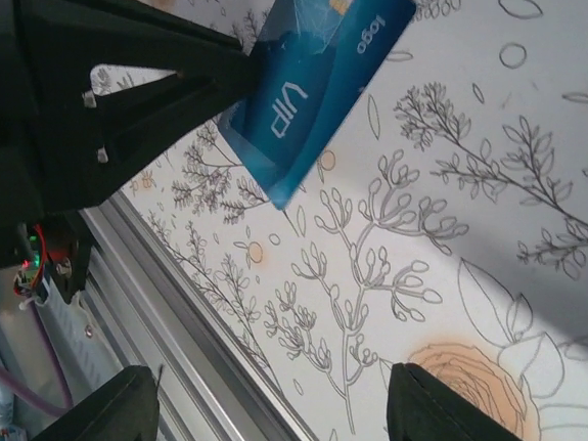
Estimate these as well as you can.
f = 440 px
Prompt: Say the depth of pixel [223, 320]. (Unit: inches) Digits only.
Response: 8.3

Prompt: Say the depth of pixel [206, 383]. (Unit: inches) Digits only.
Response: 8.8

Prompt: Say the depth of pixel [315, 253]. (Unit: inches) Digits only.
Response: 6.5

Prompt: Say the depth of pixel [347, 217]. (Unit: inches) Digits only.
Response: 6.1

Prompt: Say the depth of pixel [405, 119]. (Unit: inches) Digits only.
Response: 5.3

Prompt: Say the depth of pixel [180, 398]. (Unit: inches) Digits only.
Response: 9.5

